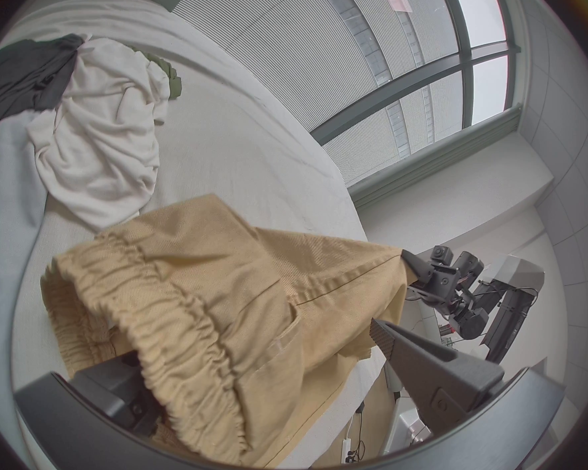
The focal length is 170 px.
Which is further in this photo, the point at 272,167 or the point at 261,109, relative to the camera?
the point at 261,109

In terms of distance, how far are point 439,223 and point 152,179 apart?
7.344 ft

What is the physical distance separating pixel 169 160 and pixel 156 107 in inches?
3.43

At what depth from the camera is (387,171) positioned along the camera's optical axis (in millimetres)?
1621

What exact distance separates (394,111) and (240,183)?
1.565m

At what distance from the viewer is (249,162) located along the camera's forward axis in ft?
1.053

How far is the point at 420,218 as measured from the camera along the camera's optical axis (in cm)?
168.7

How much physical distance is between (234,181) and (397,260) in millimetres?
270

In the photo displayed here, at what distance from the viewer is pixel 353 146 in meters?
1.423

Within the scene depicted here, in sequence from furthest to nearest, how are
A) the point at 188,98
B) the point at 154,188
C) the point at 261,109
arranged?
the point at 261,109 → the point at 188,98 → the point at 154,188

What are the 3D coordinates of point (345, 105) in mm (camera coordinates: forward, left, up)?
(1158, -420, 1034)

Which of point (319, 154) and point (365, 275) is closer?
point (365, 275)

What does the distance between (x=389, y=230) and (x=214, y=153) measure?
2046mm

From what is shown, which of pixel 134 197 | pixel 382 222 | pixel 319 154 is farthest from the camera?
pixel 382 222

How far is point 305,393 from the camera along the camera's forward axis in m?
0.187

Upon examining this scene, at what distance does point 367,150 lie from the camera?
4.810 feet

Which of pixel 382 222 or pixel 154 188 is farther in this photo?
pixel 382 222

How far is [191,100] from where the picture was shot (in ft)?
0.799

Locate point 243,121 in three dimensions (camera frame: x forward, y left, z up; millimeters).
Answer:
(373, 122, 283)

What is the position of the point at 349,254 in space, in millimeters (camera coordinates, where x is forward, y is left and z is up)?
(227, -75, -26)

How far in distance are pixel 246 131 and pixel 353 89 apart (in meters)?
1.232

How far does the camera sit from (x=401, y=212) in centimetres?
182.4

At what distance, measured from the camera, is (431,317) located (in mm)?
1759
